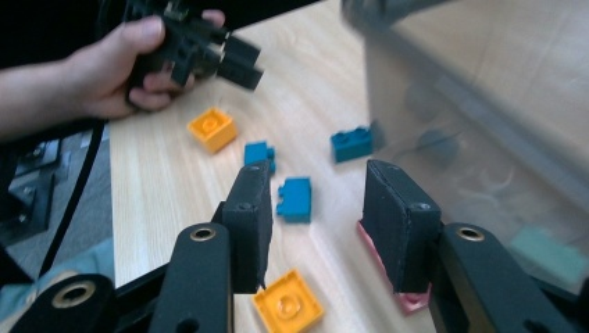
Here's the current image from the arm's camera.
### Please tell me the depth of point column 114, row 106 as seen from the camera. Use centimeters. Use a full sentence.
Seen from the camera, point column 114, row 106 lies at a depth of 31.6 cm.

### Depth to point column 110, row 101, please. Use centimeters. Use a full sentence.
The depth of point column 110, row 101 is 31.1 cm.

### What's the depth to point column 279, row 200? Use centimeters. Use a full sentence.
The range from the camera to point column 279, row 200 is 23.5 cm.

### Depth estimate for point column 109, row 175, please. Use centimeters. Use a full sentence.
The distance from the camera to point column 109, row 175 is 121.6 cm.

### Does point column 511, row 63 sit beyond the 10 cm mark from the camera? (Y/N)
Y

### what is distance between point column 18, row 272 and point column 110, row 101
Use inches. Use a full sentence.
Between point column 18, row 272 and point column 110, row 101, the distance is 10.2 in.

